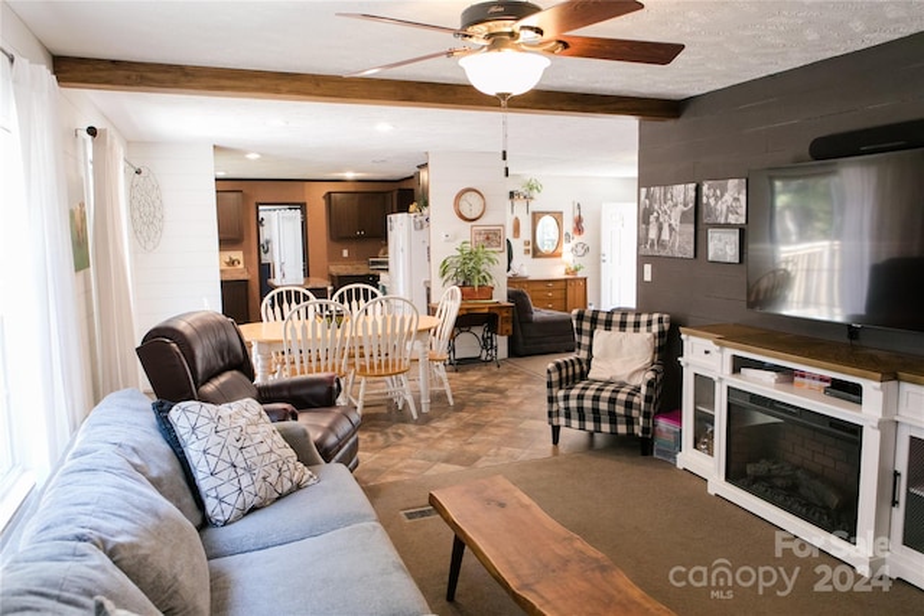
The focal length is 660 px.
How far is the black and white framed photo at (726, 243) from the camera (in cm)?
407.2
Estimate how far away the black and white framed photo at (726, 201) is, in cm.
403.9
